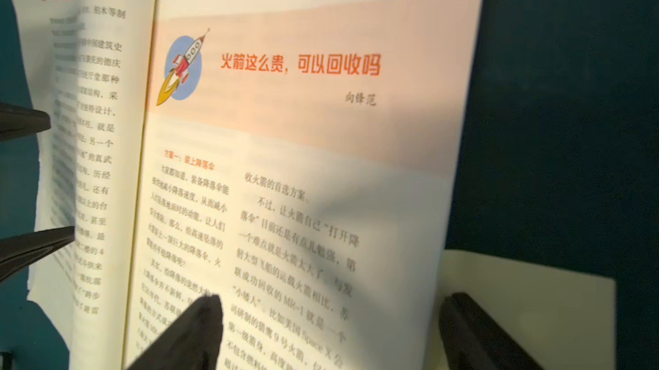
1. Is the exposed inner page located at (83, 11) closer to the image's right edge than to its left edge?
no
2. Suppose the book located at (250, 84) got nudged directly toward the exposed inner page located at (83, 11). Would it move to the left or right in the image?
left
